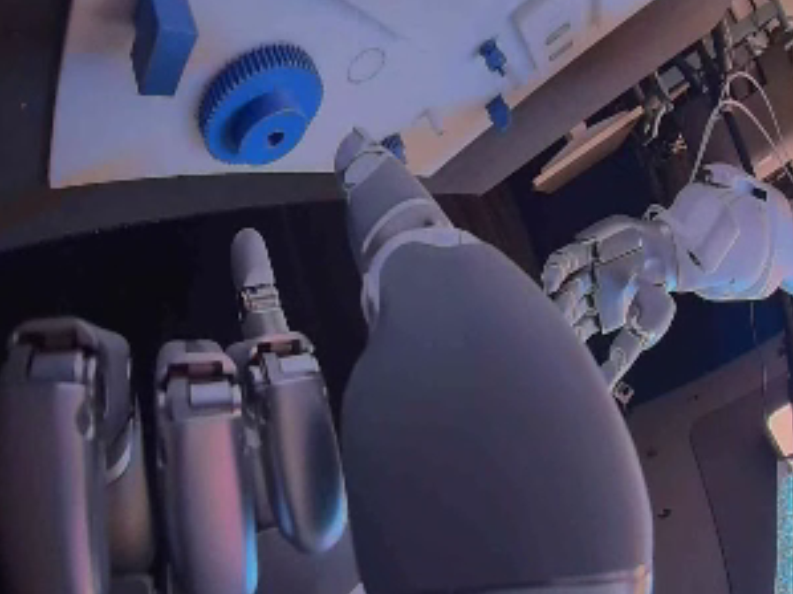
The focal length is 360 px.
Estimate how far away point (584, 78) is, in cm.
37.0
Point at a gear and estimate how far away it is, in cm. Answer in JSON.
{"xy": [263, 104], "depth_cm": 14.6}
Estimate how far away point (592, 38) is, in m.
0.261
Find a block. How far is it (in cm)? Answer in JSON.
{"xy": [165, 33], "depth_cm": 8.0}
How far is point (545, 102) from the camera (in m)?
0.396
